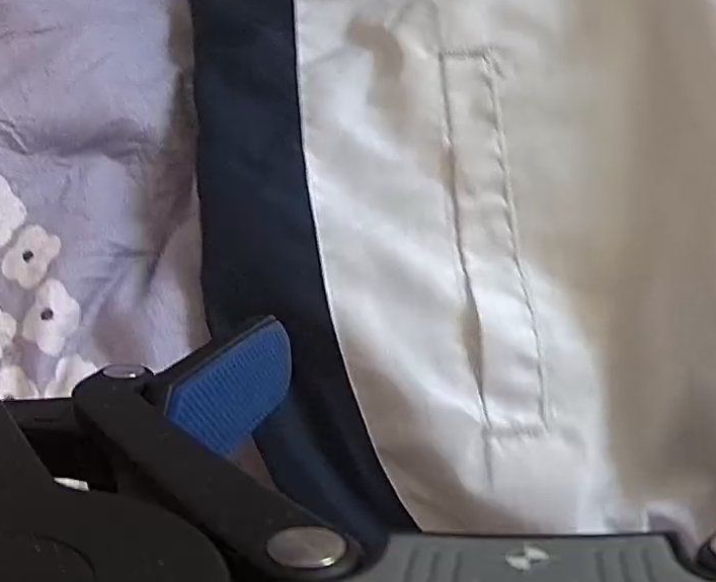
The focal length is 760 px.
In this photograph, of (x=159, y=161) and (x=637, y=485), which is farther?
(x=159, y=161)

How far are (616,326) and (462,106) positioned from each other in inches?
3.46

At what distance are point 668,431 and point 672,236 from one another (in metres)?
0.06

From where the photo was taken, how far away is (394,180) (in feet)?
0.77

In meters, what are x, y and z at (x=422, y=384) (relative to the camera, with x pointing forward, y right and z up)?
(0.200, 0.017, -0.025)

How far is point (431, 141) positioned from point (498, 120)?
22mm

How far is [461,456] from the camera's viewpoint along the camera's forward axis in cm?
19.4

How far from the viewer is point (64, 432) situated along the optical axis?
9.6cm

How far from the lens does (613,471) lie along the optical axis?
0.19 meters

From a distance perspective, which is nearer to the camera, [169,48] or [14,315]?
[14,315]

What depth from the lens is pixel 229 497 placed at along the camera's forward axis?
0.254ft

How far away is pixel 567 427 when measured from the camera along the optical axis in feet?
0.63

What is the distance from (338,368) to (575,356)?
0.07m

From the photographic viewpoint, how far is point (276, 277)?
0.22 meters

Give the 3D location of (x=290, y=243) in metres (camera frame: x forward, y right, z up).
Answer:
(0.224, -0.020, 0.014)

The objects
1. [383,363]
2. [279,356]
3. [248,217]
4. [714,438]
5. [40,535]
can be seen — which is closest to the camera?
[40,535]

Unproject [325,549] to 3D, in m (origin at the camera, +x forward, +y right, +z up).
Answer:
(0.069, -0.004, -0.024)

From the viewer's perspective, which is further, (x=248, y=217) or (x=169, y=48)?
(x=169, y=48)

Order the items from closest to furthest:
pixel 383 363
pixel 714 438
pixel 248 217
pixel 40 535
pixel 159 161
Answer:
pixel 40 535 < pixel 714 438 < pixel 383 363 < pixel 248 217 < pixel 159 161

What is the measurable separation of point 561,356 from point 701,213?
0.06 meters

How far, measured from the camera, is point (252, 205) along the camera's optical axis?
0.23m

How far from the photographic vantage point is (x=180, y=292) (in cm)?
24.8

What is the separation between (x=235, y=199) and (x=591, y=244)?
0.364 feet
